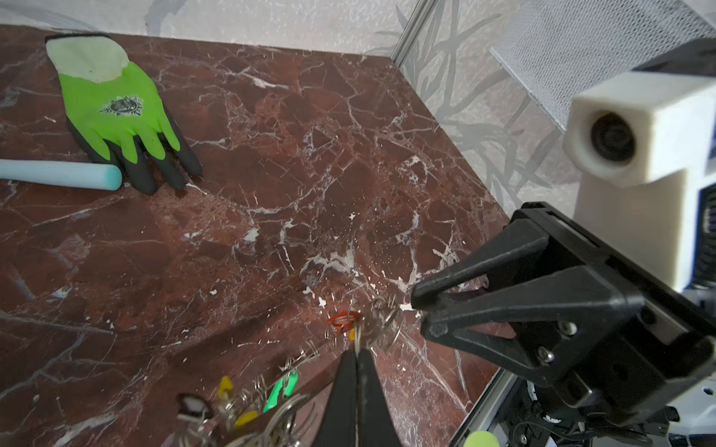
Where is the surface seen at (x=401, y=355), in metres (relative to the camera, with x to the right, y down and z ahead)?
(0.061, 0.170, 0.342)

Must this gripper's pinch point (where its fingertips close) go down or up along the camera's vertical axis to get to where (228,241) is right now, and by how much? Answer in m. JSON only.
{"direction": "up", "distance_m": 0.029}

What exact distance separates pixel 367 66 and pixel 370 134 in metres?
0.25

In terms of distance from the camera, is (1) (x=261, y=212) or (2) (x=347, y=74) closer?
(1) (x=261, y=212)

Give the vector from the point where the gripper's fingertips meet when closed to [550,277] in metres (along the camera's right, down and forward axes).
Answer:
(0.092, -0.027, 0.024)

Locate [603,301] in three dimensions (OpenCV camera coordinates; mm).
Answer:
(102, 31, 104)

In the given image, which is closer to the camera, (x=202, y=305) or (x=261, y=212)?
(x=202, y=305)

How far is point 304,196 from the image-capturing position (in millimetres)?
394

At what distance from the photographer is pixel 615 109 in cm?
9.3

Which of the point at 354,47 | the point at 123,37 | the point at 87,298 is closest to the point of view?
the point at 87,298

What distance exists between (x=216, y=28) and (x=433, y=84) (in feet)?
1.81

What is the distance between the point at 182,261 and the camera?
284 mm

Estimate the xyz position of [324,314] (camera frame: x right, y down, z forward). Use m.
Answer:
(-0.042, 0.111, 0.323)

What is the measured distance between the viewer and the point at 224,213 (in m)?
0.33

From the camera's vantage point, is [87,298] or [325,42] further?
[325,42]

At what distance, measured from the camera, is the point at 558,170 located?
0.56m

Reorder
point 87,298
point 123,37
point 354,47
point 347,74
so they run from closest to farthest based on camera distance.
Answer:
point 87,298
point 123,37
point 347,74
point 354,47

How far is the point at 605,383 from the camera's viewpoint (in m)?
0.12

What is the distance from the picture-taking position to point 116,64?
34.1 centimetres

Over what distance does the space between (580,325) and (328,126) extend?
464 millimetres

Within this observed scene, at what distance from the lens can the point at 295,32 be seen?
0.56 m

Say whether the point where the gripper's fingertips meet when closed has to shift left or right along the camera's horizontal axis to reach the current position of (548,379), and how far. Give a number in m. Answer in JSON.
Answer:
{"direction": "right", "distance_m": 0.102}

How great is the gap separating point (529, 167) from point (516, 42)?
0.26 m

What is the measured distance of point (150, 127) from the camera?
317mm

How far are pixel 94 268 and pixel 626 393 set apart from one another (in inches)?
16.13

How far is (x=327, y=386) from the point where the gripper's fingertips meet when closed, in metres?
0.23

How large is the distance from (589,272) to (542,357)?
47 millimetres
